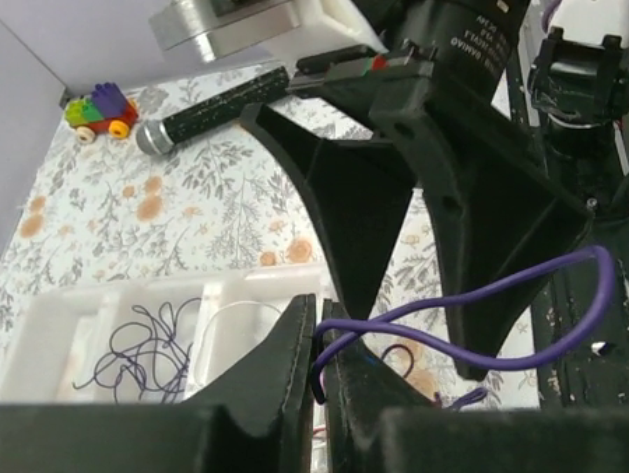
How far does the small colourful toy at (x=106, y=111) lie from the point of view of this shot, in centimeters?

Around 81 centimeters

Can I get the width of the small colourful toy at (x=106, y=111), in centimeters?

Around 7 centimeters

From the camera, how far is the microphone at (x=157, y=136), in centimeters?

Around 75 centimeters

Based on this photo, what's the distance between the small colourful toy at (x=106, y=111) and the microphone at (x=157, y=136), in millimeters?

Around 122 millimeters

